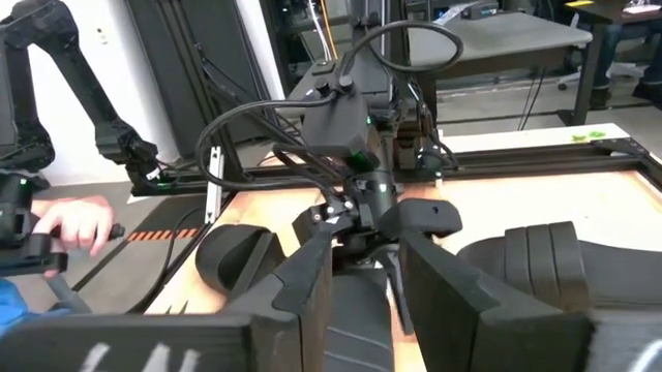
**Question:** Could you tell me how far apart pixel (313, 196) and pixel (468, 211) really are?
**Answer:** 11 in

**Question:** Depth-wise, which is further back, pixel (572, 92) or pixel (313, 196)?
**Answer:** pixel (572, 92)

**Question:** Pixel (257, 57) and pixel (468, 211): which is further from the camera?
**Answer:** pixel (257, 57)

